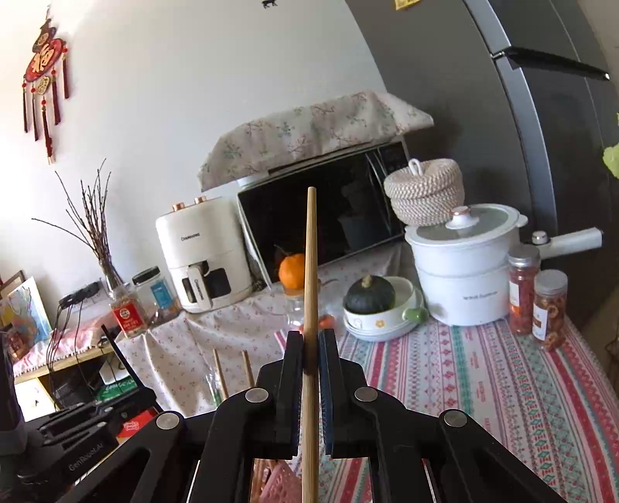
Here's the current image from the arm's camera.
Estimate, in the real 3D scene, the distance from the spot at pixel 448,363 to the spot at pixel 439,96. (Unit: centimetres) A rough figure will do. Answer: Just about 73 centimetres.
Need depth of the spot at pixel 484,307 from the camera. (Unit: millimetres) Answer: That's 441 millimetres.
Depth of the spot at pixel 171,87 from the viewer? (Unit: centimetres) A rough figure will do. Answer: Somewhere near 83 centimetres.
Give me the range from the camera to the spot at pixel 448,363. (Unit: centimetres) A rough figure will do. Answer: Close to 42 centimetres.
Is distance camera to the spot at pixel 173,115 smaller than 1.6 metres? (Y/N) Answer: Y
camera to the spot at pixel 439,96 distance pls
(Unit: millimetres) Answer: I'd estimate 692 millimetres.
